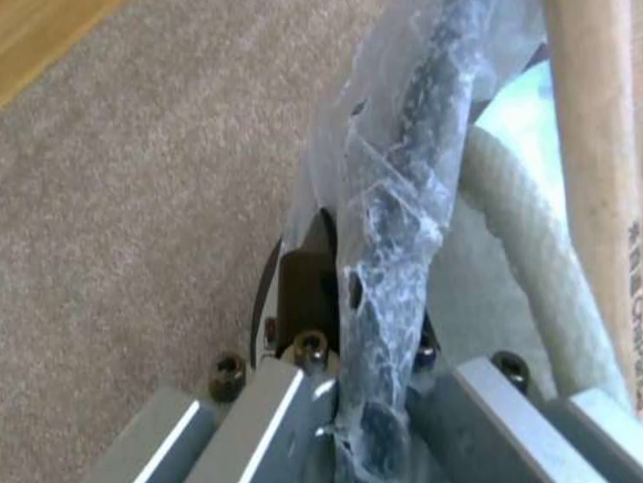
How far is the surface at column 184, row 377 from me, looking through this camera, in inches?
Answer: Close to 14 in.
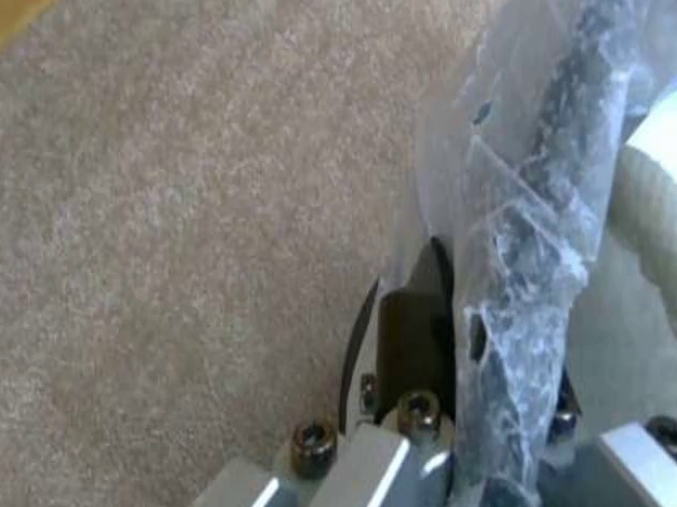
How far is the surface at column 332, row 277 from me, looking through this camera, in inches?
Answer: Close to 16 in.
